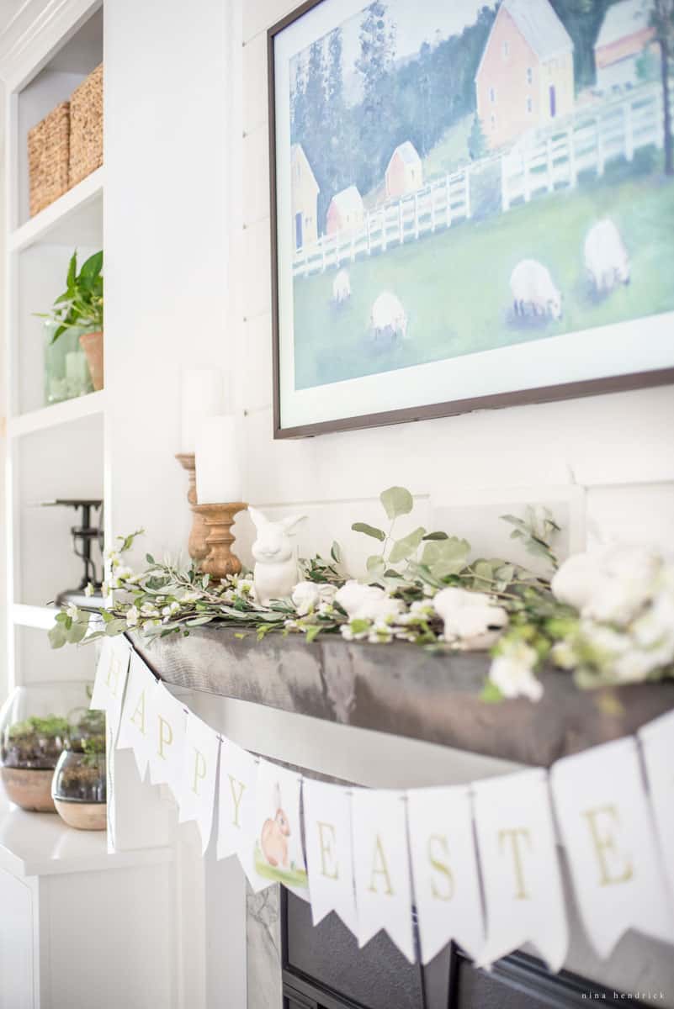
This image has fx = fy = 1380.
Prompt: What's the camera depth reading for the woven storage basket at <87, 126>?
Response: 2.73 m

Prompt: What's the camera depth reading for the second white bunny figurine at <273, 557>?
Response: 2.01 m

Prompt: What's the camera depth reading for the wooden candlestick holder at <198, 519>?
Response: 2.33 m

